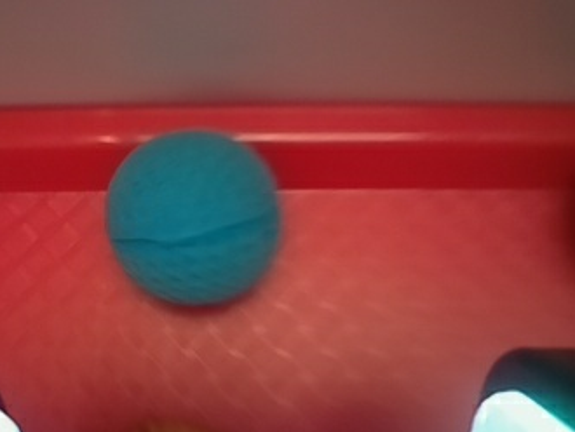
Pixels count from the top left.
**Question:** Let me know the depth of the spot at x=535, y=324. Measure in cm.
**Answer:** 17.4 centimetres from the camera.

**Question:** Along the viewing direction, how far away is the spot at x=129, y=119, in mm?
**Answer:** It's roughly 172 millimetres from the lens.

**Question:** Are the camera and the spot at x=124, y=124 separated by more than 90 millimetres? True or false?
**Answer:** True.

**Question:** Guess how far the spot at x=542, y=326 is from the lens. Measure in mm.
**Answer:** About 174 millimetres from the camera.

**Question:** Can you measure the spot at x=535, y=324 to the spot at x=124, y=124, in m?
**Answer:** Estimated: 0.136 metres.

